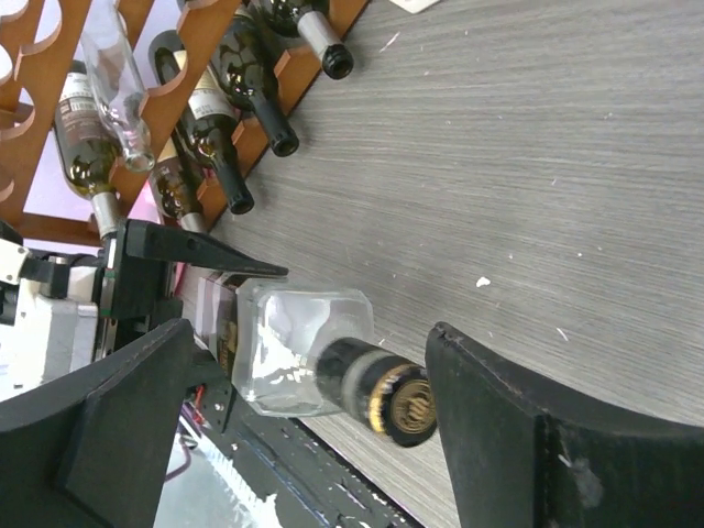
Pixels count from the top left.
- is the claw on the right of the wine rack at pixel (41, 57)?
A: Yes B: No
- A
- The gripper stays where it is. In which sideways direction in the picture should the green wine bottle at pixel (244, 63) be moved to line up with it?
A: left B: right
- B
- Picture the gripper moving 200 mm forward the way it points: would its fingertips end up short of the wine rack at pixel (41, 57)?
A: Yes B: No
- A
